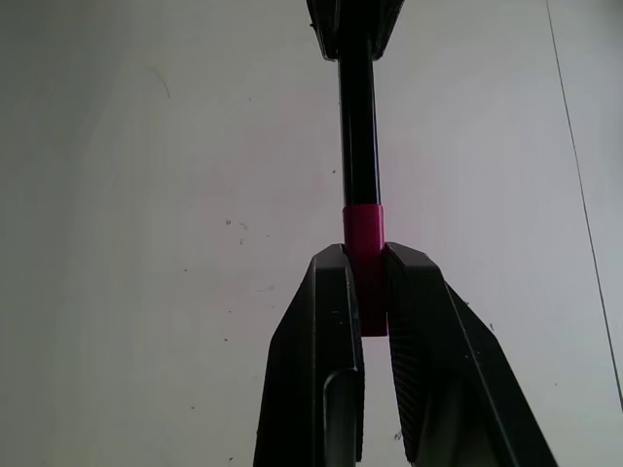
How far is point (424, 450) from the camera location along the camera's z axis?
6.8 centimetres

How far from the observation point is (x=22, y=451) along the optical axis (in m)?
0.13

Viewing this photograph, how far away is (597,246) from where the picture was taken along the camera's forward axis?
0.914 feet

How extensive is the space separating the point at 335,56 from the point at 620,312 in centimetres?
29.3

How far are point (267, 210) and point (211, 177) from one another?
3.0 centimetres

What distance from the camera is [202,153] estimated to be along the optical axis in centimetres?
17.9

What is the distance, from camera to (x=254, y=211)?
0.596 ft

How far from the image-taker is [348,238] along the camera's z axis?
0.10m

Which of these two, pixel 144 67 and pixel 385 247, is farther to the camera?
pixel 144 67

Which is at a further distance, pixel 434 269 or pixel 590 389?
pixel 590 389

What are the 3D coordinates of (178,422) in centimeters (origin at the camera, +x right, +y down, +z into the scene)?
(-5.0, 7.4, 14.8)

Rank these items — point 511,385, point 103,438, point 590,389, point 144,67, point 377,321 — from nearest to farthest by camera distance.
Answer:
1. point 511,385
2. point 377,321
3. point 103,438
4. point 144,67
5. point 590,389

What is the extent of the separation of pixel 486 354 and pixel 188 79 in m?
0.18

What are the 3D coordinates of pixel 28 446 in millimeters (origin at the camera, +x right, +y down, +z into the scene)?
(-96, 73, 131)

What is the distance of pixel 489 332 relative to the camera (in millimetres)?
67

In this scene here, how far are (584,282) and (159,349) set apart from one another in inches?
10.80

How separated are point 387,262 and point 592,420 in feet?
0.78

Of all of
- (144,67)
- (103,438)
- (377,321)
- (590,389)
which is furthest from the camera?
(590,389)

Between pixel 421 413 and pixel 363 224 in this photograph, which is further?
pixel 363 224

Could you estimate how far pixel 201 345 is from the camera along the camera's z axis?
6.23 inches

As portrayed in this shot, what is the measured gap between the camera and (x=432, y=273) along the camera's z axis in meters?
0.08

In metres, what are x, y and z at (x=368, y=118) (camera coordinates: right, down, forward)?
(0.016, -0.029, 0.098)

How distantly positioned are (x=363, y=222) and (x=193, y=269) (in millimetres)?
95
